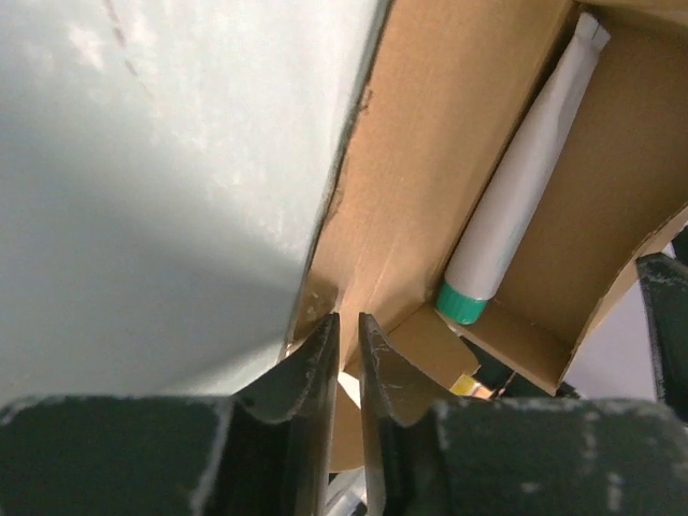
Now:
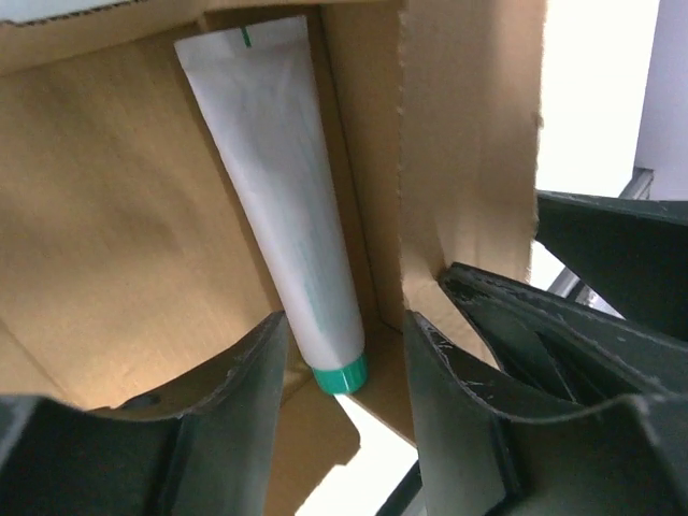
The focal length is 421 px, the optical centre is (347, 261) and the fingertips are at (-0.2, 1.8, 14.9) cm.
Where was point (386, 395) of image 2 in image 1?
[501, 336]
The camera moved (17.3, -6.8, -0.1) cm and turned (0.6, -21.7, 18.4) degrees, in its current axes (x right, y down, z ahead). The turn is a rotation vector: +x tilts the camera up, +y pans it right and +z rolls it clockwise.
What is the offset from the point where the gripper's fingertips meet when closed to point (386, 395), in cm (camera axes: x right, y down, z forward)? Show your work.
Same point in image 1: (501, 336)
Lens distortion: small
With the camera's turn undone = (501, 336) rotated by (-0.6, 21.7, -18.4) degrees = (745, 264)
Parallax in x = 745 - 386 = 359 px
Pixels from centre = 745 - 347 = 398 px
Depth = (focal length * move right - pixels from centre * move ahead) / parallax = (421 * 17.3 - 398 * (-0.1)) / 359 = (7283.3 - (-39.8)) / 359 = 7323.1 / 359 = 20.4 cm
Right of the camera = (x - centre x) * depth / focal length = (386 - 347) * 20.4 / 421 = 1.9 cm
Down from the camera = (y - centre y) * depth / focal length = (395 - 261) * 20.4 / 421 = 6.5 cm
From the fingertips = (right, down, depth) - fingertips = (1.9, 6.5, 20.4) - (-0.2, 1.8, 14.9) = (2.1, 4.7, 5.5) cm
Would closing now pinch that exact spot? no
